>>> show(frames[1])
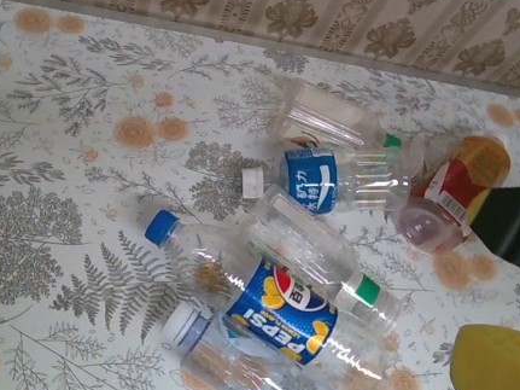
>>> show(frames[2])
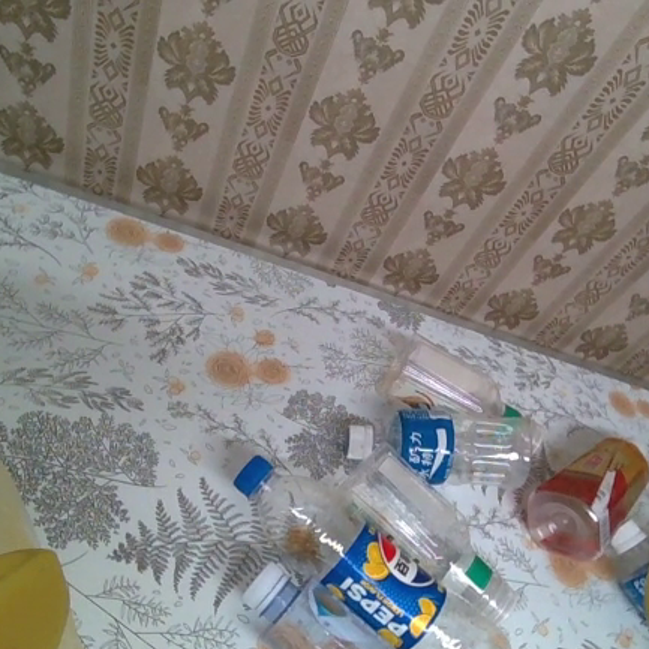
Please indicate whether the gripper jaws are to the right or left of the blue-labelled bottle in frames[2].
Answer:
left
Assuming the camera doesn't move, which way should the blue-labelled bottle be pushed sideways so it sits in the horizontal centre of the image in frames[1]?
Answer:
left
